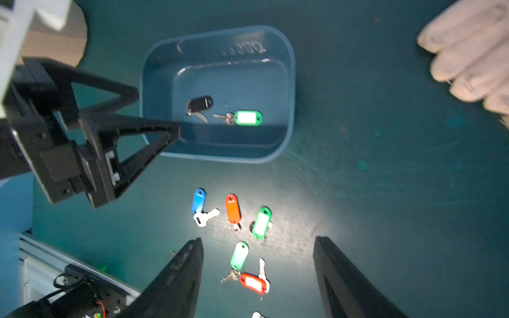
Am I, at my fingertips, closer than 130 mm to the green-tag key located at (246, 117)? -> no
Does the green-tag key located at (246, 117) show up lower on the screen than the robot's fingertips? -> no
